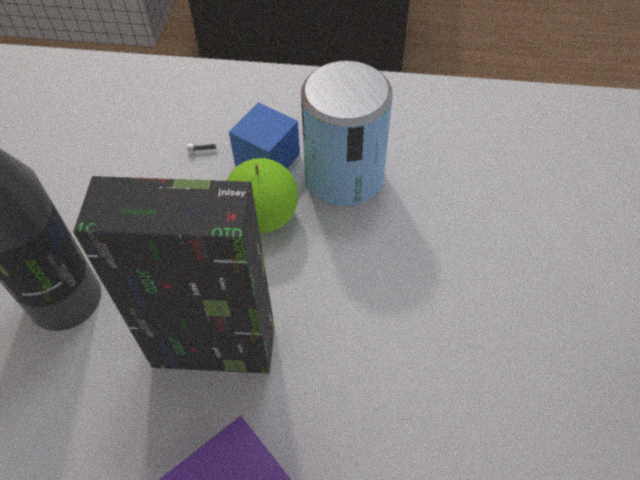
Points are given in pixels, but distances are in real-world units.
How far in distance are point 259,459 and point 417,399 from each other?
0.133 metres

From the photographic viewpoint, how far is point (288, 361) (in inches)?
19.45

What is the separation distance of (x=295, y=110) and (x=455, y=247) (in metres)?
0.222

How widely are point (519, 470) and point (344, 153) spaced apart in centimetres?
27.0

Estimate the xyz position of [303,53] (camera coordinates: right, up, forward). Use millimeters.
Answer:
(-40, 447, 1526)

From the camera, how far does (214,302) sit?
39.8 cm

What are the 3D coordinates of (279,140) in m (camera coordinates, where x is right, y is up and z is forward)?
(-0.036, 0.088, 0.565)

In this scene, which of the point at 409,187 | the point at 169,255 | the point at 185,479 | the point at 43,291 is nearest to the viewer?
the point at 169,255

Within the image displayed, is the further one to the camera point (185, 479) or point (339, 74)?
point (339, 74)

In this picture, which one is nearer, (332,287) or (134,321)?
(134,321)

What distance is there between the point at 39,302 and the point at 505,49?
1.517m

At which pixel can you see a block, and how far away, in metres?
(265,137), 0.567 metres

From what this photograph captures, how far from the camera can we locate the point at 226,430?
0.417 meters

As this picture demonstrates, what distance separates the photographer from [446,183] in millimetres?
593

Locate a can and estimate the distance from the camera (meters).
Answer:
(345, 131), 0.495 meters

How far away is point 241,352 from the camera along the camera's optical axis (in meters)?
0.458

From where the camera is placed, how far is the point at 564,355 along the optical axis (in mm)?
493

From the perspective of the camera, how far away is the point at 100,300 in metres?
0.527

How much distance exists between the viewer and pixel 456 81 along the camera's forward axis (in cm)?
67.1
